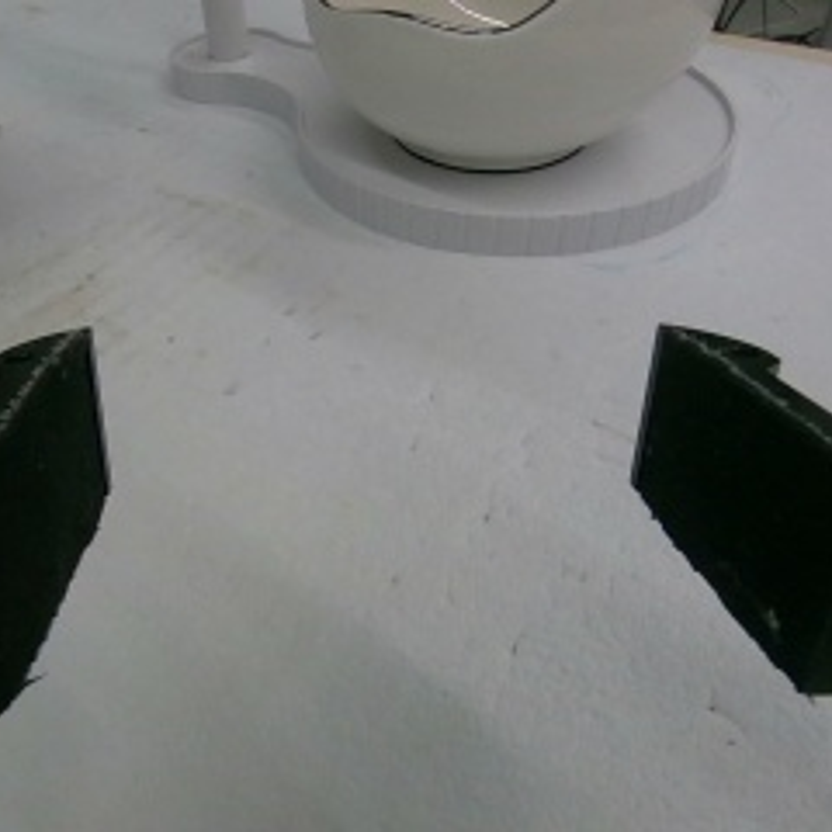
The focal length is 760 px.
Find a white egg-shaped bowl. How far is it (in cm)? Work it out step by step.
Location: (494, 95)
Opposite edges: (334, 84), (667, 84)
Span in the image = 667 - 334 = 333 px
True span ~ 10.4 cm
Depth = focal length * true span / span in the image = 760 * 10.4 / 333 = 23.7 cm
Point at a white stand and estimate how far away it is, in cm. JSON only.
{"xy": [594, 202], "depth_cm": 24.6}
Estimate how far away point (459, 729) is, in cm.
14.3
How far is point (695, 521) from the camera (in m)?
0.097
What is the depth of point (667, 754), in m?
0.137
